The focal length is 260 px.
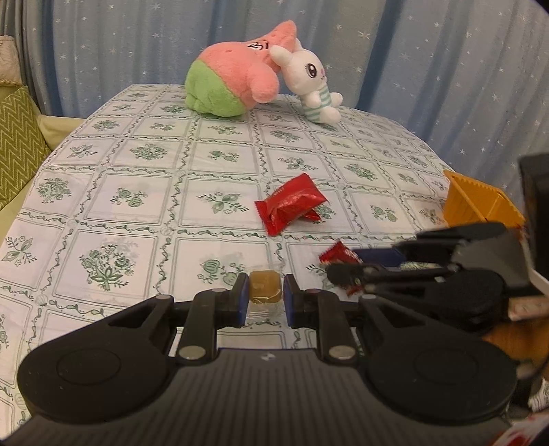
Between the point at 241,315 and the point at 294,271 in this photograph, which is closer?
the point at 241,315

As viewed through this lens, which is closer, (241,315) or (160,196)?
(241,315)

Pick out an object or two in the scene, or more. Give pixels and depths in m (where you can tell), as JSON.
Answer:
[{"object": "tablecloth", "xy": [137, 192], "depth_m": 0.247}, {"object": "orange bin", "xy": [477, 202]}, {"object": "brown candy", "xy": [263, 282], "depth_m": 0.150}]

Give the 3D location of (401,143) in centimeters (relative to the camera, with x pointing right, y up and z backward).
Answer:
(32.0, 17.8, -53.7)

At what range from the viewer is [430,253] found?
16.9cm

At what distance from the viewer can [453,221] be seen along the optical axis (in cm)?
31.3

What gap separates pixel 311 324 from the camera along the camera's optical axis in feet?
0.31

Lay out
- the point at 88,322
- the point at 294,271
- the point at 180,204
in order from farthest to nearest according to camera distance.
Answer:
the point at 180,204, the point at 294,271, the point at 88,322

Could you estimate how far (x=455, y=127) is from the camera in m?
0.70

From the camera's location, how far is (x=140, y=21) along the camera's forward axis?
56.9cm

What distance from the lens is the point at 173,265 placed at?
196 millimetres

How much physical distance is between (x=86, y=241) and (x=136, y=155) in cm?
14.3

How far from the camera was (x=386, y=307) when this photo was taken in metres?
0.09

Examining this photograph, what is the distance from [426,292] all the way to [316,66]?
44.4cm

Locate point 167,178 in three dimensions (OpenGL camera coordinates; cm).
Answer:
(-11.3, 4.4, -27.3)

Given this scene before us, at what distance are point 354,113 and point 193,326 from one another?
0.70m

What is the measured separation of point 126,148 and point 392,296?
0.34 metres

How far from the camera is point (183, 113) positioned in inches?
16.40
